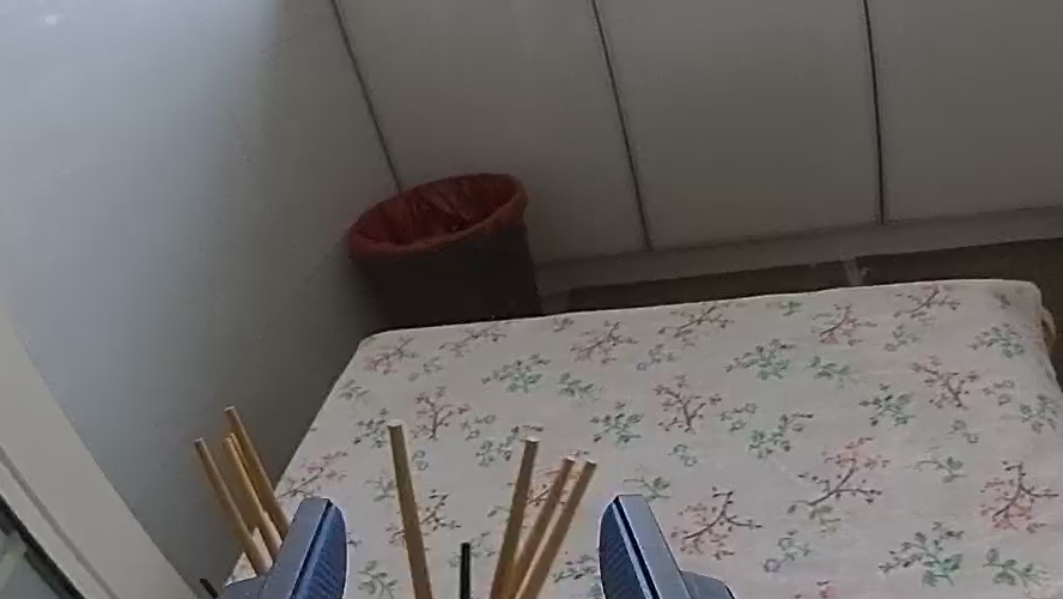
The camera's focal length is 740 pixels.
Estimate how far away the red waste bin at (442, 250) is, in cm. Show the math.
Actual size ≈ 23.6 cm
Edges: (356, 261), (527, 241)
Apparent size = √((527 − 356)² + (261 − 241)²) = 172 px
Depth = focal length × actual size / apparent size = 740 × 23.6 / 172 = 101.5 cm
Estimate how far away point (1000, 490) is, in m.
0.369
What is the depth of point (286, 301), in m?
0.918
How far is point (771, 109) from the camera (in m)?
1.012
